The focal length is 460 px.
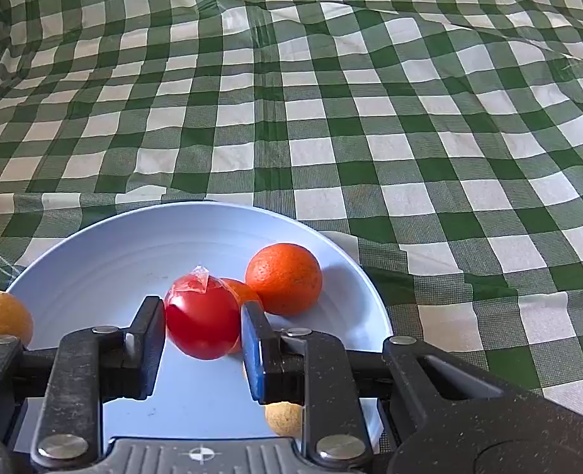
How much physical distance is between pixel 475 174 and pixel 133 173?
0.26 metres

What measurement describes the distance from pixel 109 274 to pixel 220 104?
21.3cm

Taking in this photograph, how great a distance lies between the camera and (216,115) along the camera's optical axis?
0.40m

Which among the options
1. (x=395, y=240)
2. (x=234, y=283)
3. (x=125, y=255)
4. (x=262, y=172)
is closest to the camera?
(x=234, y=283)

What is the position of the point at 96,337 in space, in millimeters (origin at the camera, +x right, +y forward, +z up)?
(-42, 96, -23)

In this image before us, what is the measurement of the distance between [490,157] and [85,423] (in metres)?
0.36

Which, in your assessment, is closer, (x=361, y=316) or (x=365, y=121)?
(x=361, y=316)

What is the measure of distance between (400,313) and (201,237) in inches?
4.85

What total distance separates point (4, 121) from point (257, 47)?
0.938 ft

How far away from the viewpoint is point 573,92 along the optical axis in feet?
1.31

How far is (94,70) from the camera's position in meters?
0.48

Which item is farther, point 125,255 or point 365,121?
point 365,121

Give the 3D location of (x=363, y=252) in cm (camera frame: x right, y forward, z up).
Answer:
(4.3, 27.8, -1.0)

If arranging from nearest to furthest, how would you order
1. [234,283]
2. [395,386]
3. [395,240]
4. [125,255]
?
[395,386]
[234,283]
[125,255]
[395,240]

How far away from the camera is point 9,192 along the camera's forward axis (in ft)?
1.09

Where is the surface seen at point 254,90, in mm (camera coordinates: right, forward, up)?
(-33, 426, 136)

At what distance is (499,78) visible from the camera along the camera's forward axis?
42.1 cm

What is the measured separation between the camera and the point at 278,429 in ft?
0.61

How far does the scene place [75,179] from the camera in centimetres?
34.4

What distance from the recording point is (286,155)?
360mm

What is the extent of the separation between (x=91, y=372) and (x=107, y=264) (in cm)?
19.5

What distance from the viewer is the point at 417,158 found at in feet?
1.16
